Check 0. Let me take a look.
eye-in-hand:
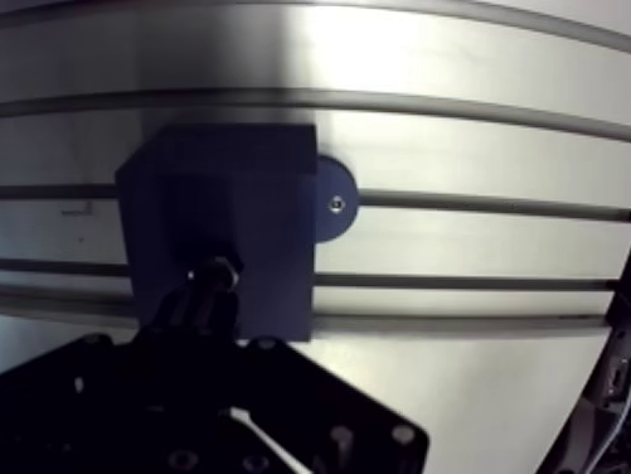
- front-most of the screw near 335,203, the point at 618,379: The screw near 335,203.
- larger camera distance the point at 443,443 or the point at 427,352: The point at 443,443.
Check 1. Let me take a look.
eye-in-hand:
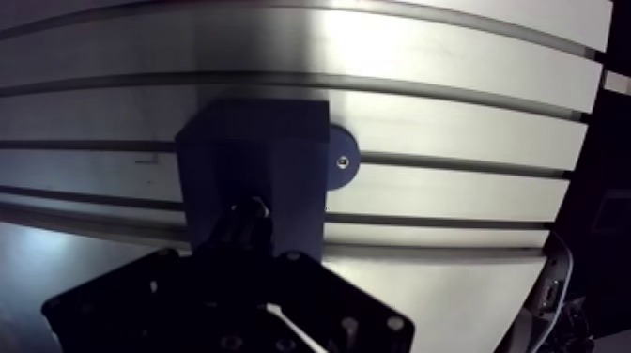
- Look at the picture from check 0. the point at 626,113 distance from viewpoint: 8.7 inches.
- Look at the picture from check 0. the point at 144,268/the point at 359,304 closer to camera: The point at 144,268.
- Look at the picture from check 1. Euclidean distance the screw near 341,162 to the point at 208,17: 5.0 inches.
